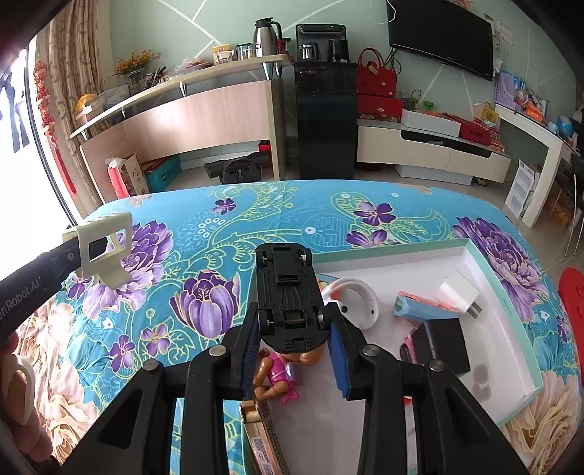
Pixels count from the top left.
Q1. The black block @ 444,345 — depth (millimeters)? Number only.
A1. 132

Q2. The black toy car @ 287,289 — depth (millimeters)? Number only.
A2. 117

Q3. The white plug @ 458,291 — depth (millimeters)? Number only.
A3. 187

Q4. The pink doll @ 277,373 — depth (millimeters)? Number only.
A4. 158

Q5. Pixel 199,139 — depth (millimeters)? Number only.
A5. 1289

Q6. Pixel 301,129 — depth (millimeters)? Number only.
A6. 1085

